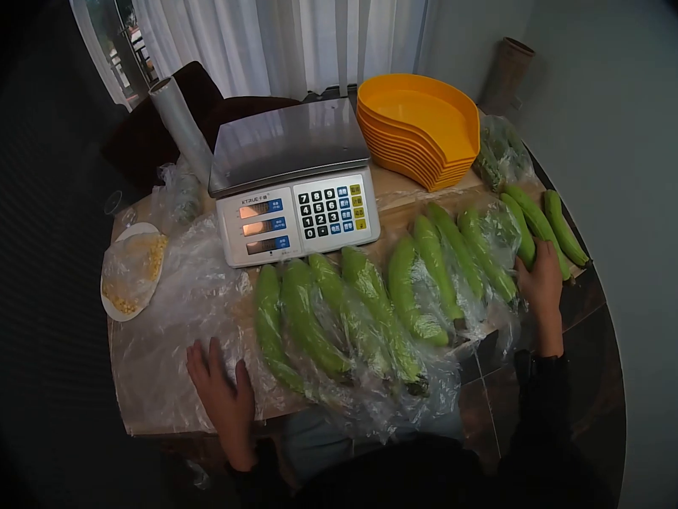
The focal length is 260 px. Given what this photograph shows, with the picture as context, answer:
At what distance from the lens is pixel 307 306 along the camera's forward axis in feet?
1.284

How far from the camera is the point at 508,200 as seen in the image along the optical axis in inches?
18.40

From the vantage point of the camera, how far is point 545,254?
36.4 cm

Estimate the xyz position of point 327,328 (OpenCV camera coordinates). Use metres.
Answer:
(-0.019, 0.116, 0.400)

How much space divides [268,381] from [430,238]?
0.367 meters

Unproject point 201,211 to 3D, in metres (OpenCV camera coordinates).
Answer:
(-0.306, -0.097, 0.515)

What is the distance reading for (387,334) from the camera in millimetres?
367

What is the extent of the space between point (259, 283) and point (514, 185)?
1.927ft

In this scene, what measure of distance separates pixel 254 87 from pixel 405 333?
1971 millimetres

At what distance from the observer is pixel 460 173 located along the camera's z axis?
463 mm

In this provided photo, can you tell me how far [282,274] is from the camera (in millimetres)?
435

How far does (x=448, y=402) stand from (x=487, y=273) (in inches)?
9.10

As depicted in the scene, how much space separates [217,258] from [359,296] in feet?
0.931

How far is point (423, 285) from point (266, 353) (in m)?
0.270

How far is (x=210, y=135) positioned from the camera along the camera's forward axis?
1.300 meters

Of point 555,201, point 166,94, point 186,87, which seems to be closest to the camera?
point 166,94

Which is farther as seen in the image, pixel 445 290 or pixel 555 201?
pixel 555 201

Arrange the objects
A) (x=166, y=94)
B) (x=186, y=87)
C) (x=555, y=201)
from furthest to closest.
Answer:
1. (x=186, y=87)
2. (x=555, y=201)
3. (x=166, y=94)

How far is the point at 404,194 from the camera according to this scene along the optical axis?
51.3 cm

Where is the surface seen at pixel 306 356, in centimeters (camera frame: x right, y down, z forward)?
(-5.1, 15.4, 37.4)

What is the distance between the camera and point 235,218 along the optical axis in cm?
43.0

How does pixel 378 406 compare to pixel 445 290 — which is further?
pixel 445 290

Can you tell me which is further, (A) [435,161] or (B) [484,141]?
(B) [484,141]
